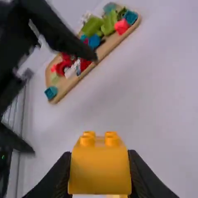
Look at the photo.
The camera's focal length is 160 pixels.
gripper opening for the teal block seen at (50,93) (cm): 4.3
estimated depth of the teal block seen at (50,93) (cm): 50.6
